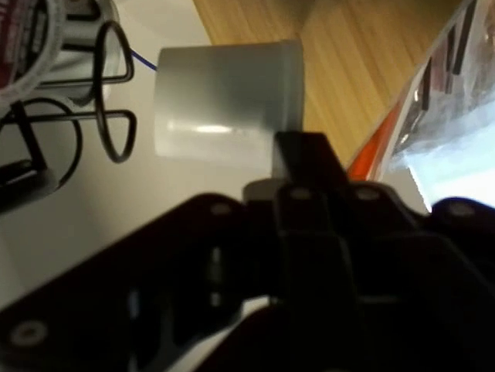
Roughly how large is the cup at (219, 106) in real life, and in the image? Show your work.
Physical size ≈ 4.7 cm
Edge pixels: (154, 106), (303, 106)
Apparent size = 303 − 154 = 149 px
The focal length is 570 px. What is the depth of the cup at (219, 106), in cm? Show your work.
Distance = focal length × physical size ÷ apparent size = 570 × 4.7 ÷ 149 = 18.0 cm
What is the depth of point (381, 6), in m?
0.226
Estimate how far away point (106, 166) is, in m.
0.915
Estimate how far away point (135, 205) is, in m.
0.907
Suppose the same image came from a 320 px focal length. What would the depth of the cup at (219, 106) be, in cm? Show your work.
Distance = focal length × physical size ÷ apparent size = 320 × 4.7 ÷ 149 = 10.1 cm
